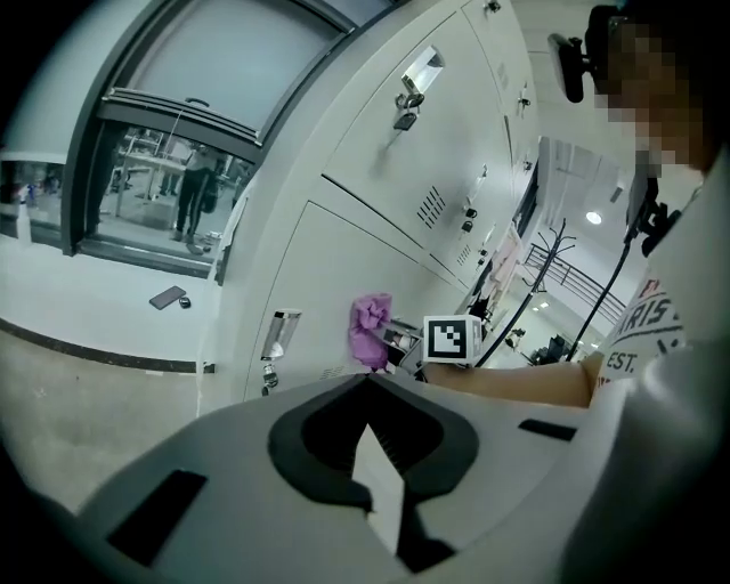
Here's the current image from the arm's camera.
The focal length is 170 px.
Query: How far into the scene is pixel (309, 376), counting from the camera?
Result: 36.4 cm or so.
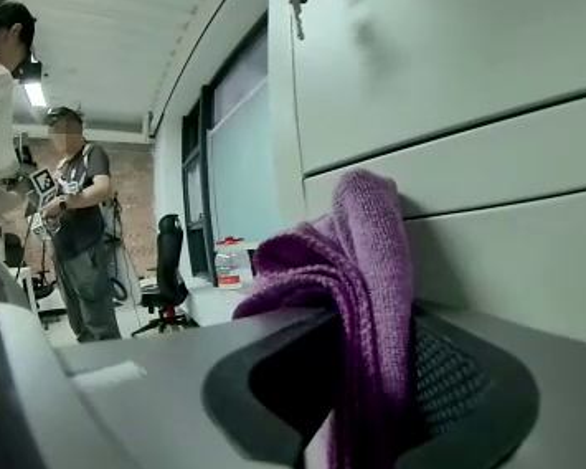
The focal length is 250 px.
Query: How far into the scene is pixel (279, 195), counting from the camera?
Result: 17.2 cm or so.
